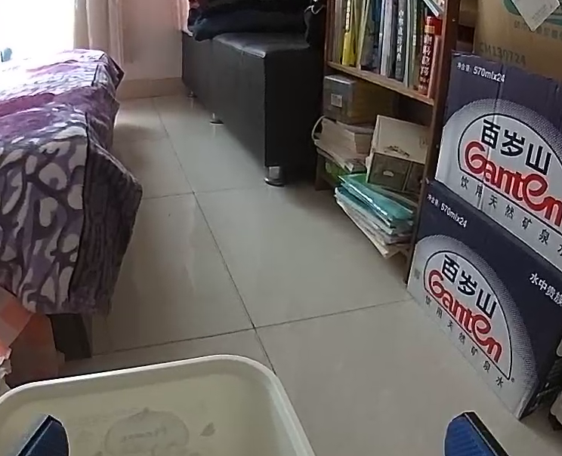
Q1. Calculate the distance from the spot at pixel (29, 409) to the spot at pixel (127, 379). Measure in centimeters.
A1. About 8.3 centimeters

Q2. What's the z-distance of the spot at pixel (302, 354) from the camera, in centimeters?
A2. About 73.2 centimeters

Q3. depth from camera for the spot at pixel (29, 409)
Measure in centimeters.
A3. About 29.4 centimeters

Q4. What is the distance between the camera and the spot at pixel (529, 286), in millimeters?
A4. About 583 millimeters

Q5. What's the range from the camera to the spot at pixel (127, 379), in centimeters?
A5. About 32.1 centimeters

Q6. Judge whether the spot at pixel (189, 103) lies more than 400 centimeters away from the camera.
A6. Nope

